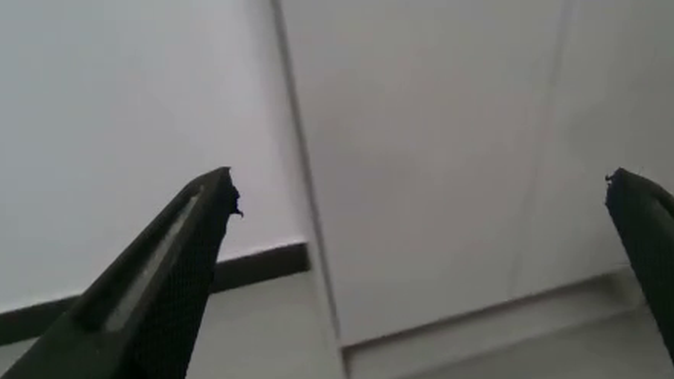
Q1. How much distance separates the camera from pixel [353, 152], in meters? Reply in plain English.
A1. In this image, the depth of pixel [353, 152] is roughly 0.476 meters.

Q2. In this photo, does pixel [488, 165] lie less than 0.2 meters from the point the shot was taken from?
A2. No

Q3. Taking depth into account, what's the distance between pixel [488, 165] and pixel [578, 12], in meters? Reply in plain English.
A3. In the real scene, pixel [488, 165] and pixel [578, 12] are separated by 0.177 meters, point to point.

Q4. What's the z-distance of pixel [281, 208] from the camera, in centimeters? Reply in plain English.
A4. Pixel [281, 208] has a depth from the camera of 86.1 centimeters.

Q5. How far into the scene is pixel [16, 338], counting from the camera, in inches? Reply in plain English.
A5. In this image, the depth of pixel [16, 338] is roughly 34.5 inches.

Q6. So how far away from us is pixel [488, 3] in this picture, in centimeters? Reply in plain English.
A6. Pixel [488, 3] appears at a camera distance of 41.6 centimeters.

